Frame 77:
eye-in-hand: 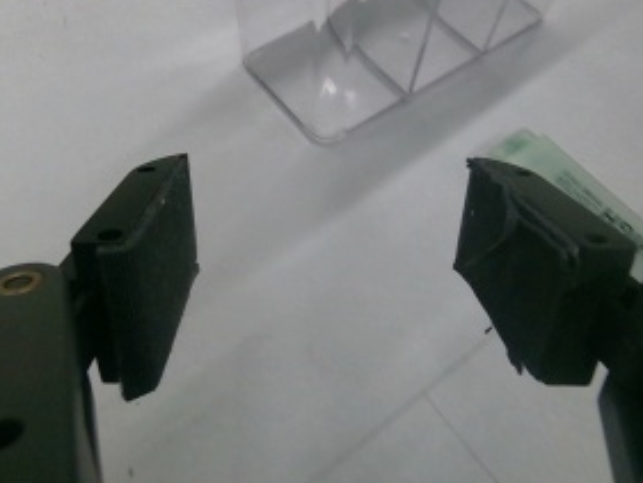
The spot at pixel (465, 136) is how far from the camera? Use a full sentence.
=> The depth of the spot at pixel (465, 136) is 19.2 cm.
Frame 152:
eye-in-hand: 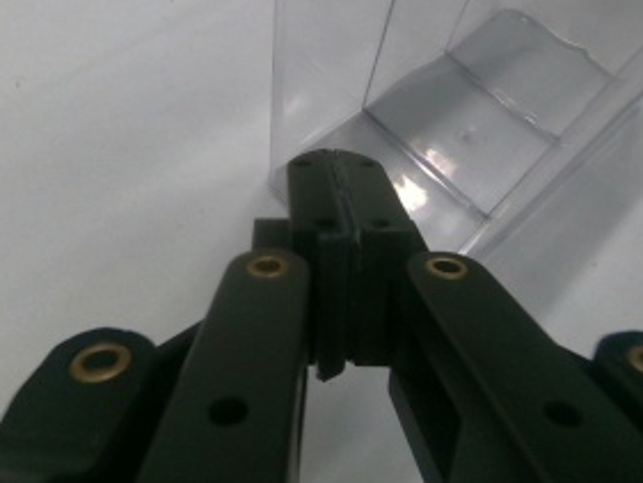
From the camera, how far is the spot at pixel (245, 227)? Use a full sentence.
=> By my estimate, the spot at pixel (245, 227) is 13.8 cm from the camera.
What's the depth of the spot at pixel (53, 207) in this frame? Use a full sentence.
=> In this image, the depth of the spot at pixel (53, 207) is roughly 13.4 cm.
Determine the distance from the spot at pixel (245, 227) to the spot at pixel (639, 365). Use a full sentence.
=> The 3D distance between the spot at pixel (245, 227) and the spot at pixel (639, 365) comes to 9.7 cm.
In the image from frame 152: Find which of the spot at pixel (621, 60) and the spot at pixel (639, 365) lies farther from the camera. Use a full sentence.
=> For the spot at pixel (621, 60) versus the spot at pixel (639, 365), the deeper object is the spot at pixel (621, 60).
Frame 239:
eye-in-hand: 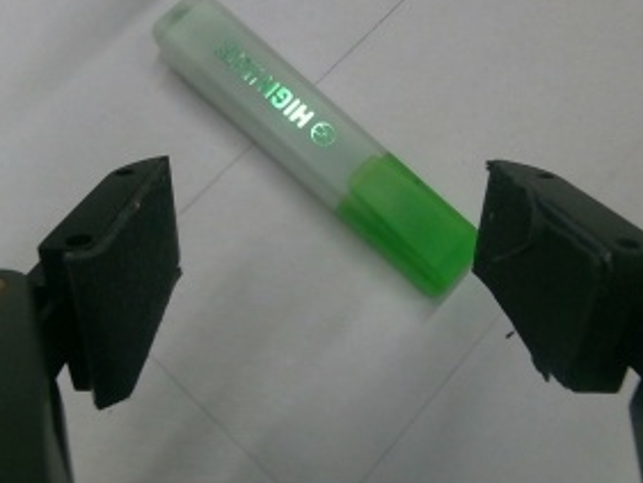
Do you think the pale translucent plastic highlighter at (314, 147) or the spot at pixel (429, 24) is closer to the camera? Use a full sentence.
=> Weighing the pale translucent plastic highlighter at (314, 147) against the spot at pixel (429, 24) for camera distance, the nearer is the pale translucent plastic highlighter at (314, 147).
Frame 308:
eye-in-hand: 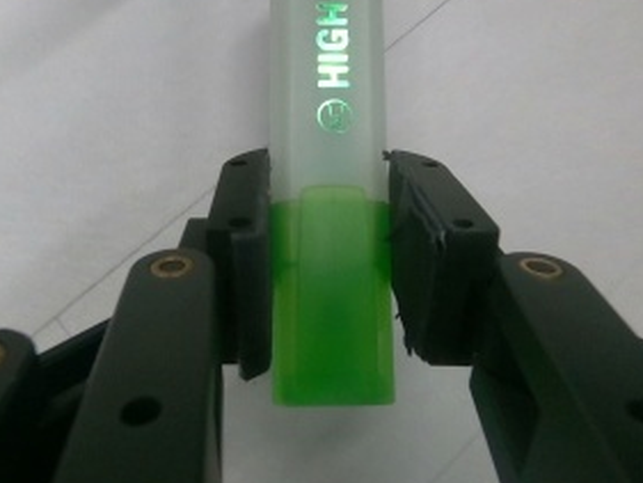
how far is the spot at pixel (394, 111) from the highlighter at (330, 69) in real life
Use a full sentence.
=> The real-world distance between the highlighter at (330, 69) and the spot at pixel (394, 111) is approximately 4.6 cm.
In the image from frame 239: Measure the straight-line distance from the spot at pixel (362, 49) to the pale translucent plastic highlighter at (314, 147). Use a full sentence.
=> The straight-line distance between the spot at pixel (362, 49) and the pale translucent plastic highlighter at (314, 147) is 4.6 cm.
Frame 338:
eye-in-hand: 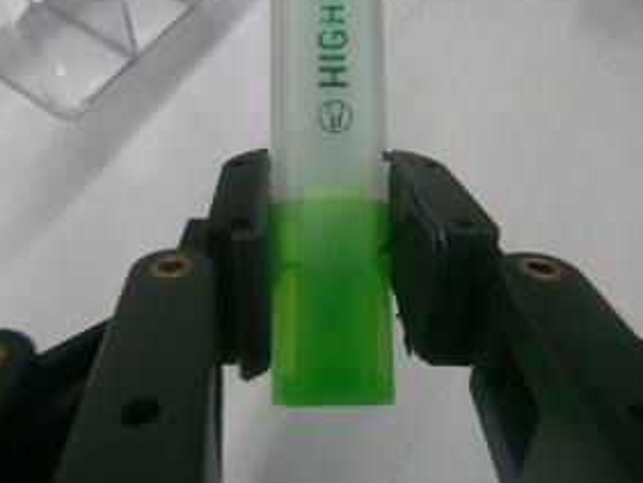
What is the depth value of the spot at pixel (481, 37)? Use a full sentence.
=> The picture puts the spot at pixel (481, 37) at a depth of 25.6 cm.
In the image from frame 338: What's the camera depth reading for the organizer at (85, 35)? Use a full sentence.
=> The camera depth at the organizer at (85, 35) is 18.4 cm.
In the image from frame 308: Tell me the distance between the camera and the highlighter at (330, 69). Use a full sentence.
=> Measured from the camera, the highlighter at (330, 69) is 9.9 cm away.
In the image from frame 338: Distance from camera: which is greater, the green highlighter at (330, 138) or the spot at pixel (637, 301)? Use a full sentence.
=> Of the green highlighter at (330, 138) and the spot at pixel (637, 301), the one sitting further away is the spot at pixel (637, 301).
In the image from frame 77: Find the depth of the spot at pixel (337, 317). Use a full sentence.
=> The camera is separated from the spot at pixel (337, 317) by 15.5 cm.
